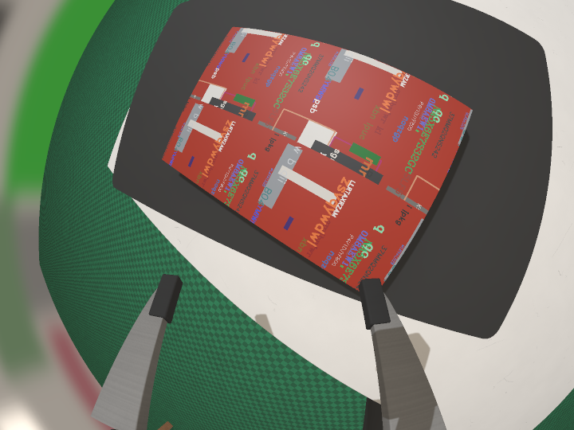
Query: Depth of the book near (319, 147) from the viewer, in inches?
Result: ~5.7 inches
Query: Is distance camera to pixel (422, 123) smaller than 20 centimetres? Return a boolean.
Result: true
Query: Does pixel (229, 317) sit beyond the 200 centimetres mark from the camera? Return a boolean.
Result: false
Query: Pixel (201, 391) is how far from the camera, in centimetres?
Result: ~128.9 centimetres
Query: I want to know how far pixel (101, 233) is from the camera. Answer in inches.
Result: ~62.5 inches
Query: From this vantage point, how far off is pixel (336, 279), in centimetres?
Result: ~16.6 centimetres
